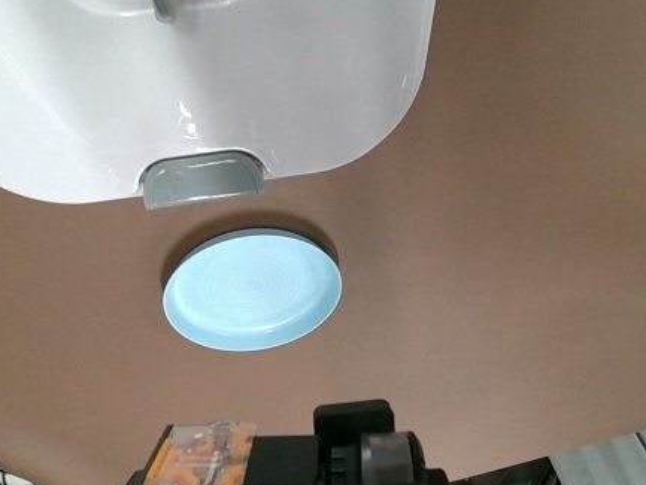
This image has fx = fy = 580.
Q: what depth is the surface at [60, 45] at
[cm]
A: approximately 24.6 centimeters
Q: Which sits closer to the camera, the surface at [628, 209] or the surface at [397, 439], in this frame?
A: the surface at [397, 439]
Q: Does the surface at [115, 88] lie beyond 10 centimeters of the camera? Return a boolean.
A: true
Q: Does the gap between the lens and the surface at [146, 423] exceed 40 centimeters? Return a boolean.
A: true
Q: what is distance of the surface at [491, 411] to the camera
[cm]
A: approximately 96.4 centimeters
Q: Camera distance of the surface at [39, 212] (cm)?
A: approximately 49.3 centimeters
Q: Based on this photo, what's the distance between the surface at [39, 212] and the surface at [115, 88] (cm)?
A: approximately 27.7 centimeters
